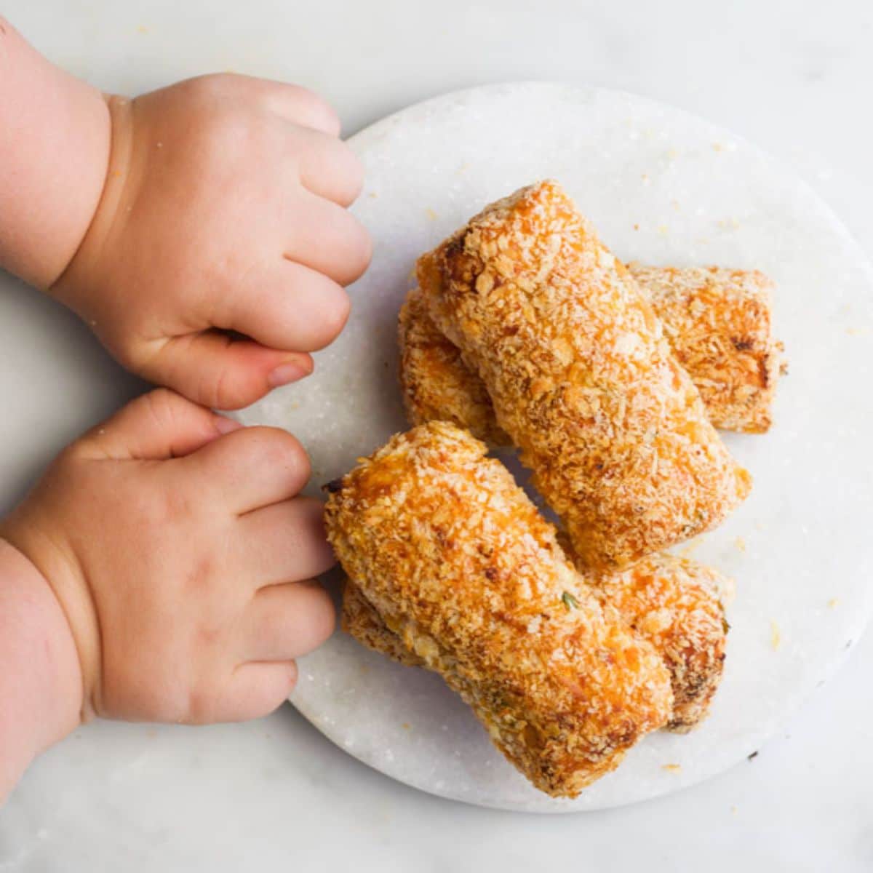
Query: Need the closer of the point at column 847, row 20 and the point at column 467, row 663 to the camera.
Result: the point at column 467, row 663
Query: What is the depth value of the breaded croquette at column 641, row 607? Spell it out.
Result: twenty-eight centimetres
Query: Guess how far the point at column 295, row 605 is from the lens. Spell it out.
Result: twenty-eight centimetres
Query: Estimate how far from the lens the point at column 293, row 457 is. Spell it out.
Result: twenty-eight centimetres
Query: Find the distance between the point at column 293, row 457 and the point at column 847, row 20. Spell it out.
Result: fifteen centimetres
